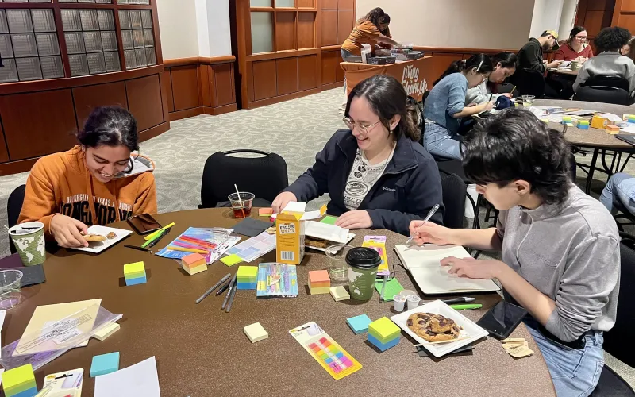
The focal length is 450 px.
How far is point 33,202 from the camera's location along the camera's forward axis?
72.4 inches

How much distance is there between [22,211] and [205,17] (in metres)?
5.61

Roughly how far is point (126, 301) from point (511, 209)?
4.23ft

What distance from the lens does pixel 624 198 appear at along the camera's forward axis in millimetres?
2719

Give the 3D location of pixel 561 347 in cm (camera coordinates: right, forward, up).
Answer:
(72, 133, -44)

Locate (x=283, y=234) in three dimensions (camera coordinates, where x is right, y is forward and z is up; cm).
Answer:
(-11, 151, -12)

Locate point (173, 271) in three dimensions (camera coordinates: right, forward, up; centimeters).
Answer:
(-48, 152, -25)

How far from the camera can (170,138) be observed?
6.13 m

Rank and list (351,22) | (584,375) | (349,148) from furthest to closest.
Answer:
(351,22) > (349,148) > (584,375)

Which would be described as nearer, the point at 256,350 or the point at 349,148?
the point at 256,350

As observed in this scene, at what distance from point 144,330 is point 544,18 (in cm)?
896

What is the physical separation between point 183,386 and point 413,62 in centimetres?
708

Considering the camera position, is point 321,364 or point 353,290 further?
point 353,290

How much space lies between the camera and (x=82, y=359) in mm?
1134

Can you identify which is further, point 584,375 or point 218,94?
point 218,94

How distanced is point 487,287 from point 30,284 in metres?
1.44

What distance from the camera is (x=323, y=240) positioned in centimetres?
168

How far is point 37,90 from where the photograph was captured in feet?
15.4

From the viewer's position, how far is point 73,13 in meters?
4.86

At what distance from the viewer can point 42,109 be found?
4.80 meters

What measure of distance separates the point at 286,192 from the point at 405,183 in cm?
54

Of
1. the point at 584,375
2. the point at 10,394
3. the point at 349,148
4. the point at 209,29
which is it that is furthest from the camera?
the point at 209,29

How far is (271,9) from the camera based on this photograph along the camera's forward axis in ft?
25.8
